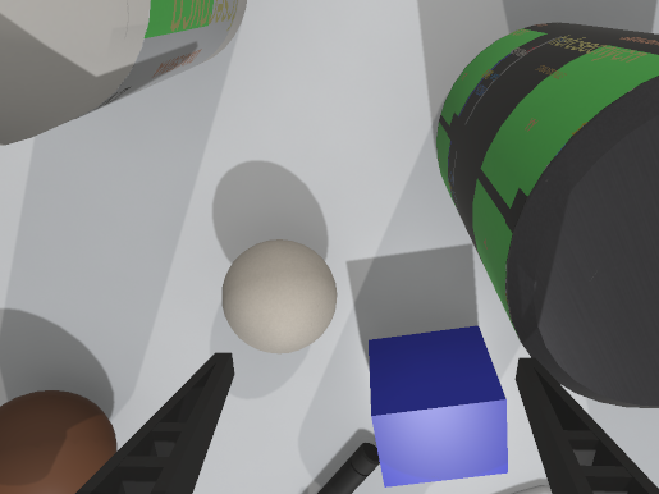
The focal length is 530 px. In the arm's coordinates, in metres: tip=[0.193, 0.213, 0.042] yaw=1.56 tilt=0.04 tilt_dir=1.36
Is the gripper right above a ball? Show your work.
Ball: at (279, 296)
Where the gripper would land: (365, 190)
Gap right in the image ~ -0.030 m
Gap up in the image ~ -0.023 m
Image right, in the arm's axes = (cos(yaw), sin(yaw)) = (cos(1.56), sin(1.56)) = (0.011, 1.000)
Image up, in the arm's axes = (-sin(yaw), cos(yaw)) = (-1.000, 0.011)
Move = gap right * image right + gap up * image up = -0.030 * (0.011, 1.000) + (-0.023) * (-1.000, 0.011) = (0.023, -0.030) m
Target = tip + move = (0.193, 0.213) + (0.023, -0.030) = (0.216, 0.183) m
Length of the move = sqrt(0.023**2 + (-0.030)**2) = 0.038 m
Lined up (within 0.02 m)? 0.038 >= 0.02, so no
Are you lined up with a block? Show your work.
Block: at (436, 407)
Where the gripper would land: (365, 190)
Gap right in the image ~ 0.026 m
Gap up in the image ~ -0.065 m
Image right, in the arm's axes = (cos(yaw), sin(yaw)) = (cos(1.56), sin(1.56)) = (0.011, 1.000)
Image up, in the arm's axes = (-sin(yaw), cos(yaw)) = (-1.000, 0.011)
Move = gap right * image right + gap up * image up = 0.026 * (0.011, 1.000) + (-0.065) * (-1.000, 0.011) = (0.065, 0.025) m
Target = tip + move = (0.193, 0.213) + (0.065, 0.025) = (0.258, 0.238) m
Length of the move = sqrt(0.065**2 + 0.025**2) = 0.070 m
Lined up (within 0.02 m)? 0.070 >= 0.02, so no
